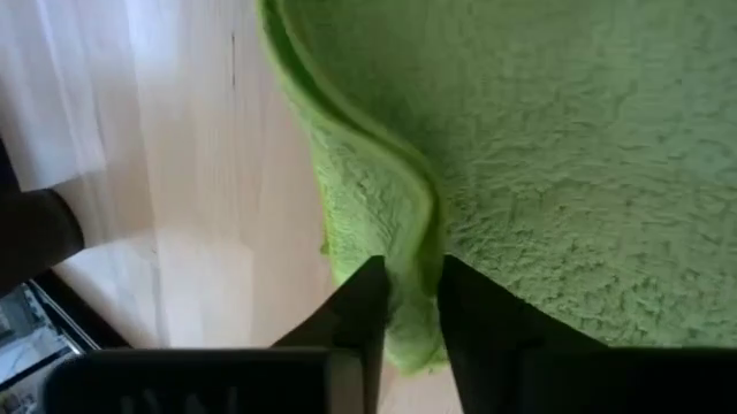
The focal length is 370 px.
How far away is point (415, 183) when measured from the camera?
0.106 m

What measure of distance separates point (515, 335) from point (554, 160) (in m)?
0.051

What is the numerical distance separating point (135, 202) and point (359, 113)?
215 mm

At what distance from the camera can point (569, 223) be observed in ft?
0.320

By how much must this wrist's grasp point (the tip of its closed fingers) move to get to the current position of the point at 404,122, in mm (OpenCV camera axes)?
(0, -45, 0)

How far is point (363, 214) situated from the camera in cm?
12.2

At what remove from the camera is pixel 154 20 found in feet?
0.561

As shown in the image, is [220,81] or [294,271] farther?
[294,271]

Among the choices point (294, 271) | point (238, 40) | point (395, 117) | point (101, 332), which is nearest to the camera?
point (395, 117)

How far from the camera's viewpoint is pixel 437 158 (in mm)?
108

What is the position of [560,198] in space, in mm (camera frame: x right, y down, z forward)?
(49, -3, 96)

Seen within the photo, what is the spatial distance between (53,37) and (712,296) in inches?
13.15

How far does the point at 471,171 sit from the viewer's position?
0.343 ft

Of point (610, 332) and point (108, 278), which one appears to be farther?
point (108, 278)

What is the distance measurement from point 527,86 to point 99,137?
26.9cm

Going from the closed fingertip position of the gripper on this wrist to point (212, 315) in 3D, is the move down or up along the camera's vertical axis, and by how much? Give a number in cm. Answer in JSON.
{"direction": "down", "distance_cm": 5.4}

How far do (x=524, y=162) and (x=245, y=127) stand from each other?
12.1 centimetres

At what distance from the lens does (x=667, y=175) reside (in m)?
0.083

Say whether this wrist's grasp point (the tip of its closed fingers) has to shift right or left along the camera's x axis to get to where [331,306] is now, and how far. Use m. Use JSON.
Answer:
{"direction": "left", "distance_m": 0.018}

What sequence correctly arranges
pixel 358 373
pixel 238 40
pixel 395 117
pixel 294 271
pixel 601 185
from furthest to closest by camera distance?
pixel 294 271 > pixel 238 40 > pixel 395 117 > pixel 601 185 > pixel 358 373

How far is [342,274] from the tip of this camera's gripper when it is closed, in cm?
4.0

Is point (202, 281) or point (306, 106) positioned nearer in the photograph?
point (306, 106)

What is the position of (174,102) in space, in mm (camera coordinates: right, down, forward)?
(-100, -54, 187)

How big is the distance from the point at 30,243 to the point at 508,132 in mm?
388

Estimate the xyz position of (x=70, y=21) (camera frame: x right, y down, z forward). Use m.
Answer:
(-0.171, -0.107, 0.209)

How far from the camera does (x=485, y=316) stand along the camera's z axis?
0.226 ft

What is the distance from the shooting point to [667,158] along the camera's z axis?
0.082 meters
